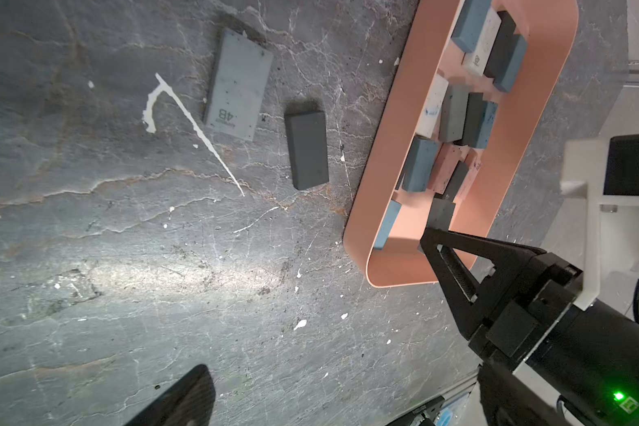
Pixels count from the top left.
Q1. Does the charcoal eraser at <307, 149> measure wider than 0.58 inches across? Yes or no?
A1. yes

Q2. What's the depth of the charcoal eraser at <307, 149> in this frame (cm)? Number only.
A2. 17.6

